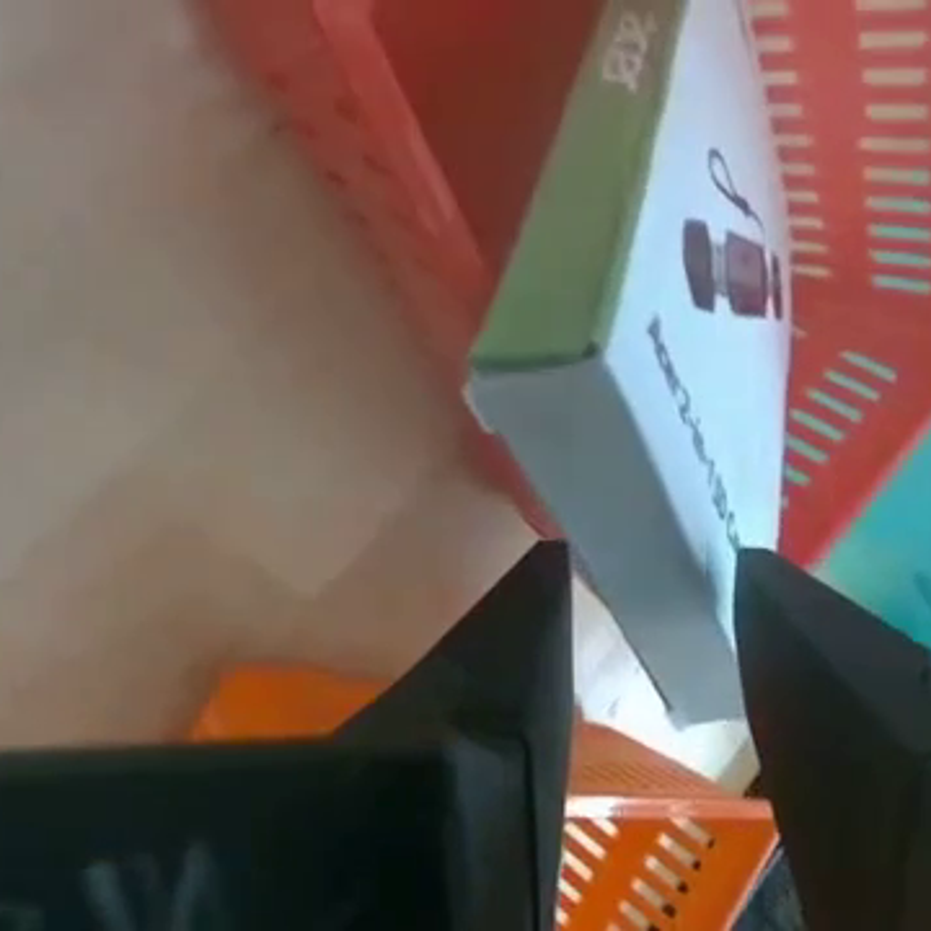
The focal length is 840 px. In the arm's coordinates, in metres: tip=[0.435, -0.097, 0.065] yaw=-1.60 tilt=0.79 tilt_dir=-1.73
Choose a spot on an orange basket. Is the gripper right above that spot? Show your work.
Orange basket: at (671, 841)
Where the gripper would land: (371, 447)
Error right in the picture ≈ 0.060 m
Error up in the picture ≈ -0.128 m
Picture right, in the arm's axes = (cos(yaw), sin(yaw)) = (cos(-1.60), sin(-1.60)) = (-0.029, -1.000)
Picture up, in the arm's axes = (-sin(yaw), cos(yaw)) = (1.000, -0.029)
Move = error right × picture right + error up × picture up = 0.060 × (-0.029, -1.000) + (-0.128) × (1.000, -0.029) = (-0.130, -0.056) m
New position = tip + move = (0.435, -0.097) + (-0.130, -0.056) = (0.305, -0.153) m
Length of the move = √((-0.130)² + (-0.056)²) = 0.142 m
Lined up (within 0.02 m)? 0.142 ≥ 0.02, so no
